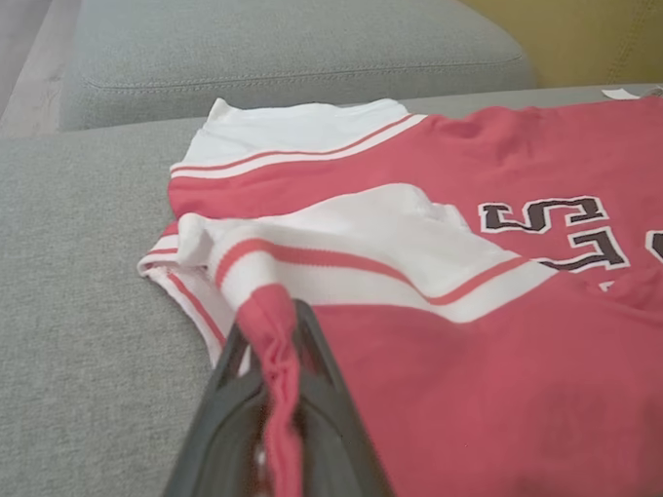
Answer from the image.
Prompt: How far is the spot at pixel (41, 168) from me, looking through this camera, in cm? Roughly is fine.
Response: Roughly 26 cm

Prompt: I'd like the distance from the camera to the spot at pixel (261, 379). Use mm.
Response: Roughly 81 mm

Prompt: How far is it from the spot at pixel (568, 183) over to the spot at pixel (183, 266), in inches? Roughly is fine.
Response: Roughly 8 in

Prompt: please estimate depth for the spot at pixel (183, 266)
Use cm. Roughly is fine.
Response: Roughly 18 cm

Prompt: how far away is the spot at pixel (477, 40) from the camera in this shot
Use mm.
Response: Roughly 582 mm

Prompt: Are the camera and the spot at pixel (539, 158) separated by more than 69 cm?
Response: No

